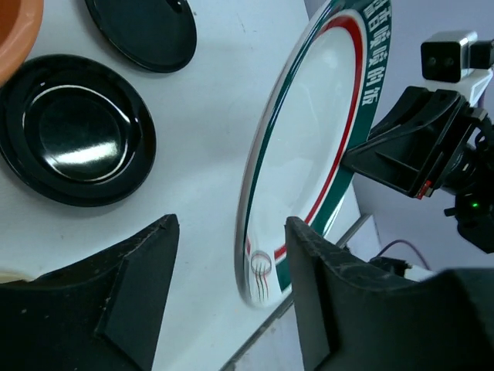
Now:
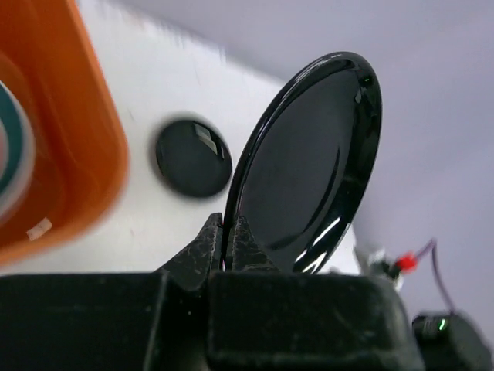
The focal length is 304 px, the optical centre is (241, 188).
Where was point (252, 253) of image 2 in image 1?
on the gripper
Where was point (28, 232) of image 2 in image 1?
out of view
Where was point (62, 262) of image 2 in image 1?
out of view
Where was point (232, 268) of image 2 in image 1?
on the gripper
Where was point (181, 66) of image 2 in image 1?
out of view
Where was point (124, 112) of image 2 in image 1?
out of view
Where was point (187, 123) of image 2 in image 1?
out of view
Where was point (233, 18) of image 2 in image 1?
out of view
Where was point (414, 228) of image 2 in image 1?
[397, 81]
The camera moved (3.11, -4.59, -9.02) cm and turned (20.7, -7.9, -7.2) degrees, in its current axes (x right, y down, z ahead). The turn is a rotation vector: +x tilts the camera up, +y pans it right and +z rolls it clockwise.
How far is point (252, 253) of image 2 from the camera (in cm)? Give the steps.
Match in image 1: it moves with the camera, so can't triangulate
Depth by eye ≈ 9.4 cm
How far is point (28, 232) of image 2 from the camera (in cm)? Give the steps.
Match in image 1: out of view, so can't triangulate
Depth by eye ≈ 33.3 cm
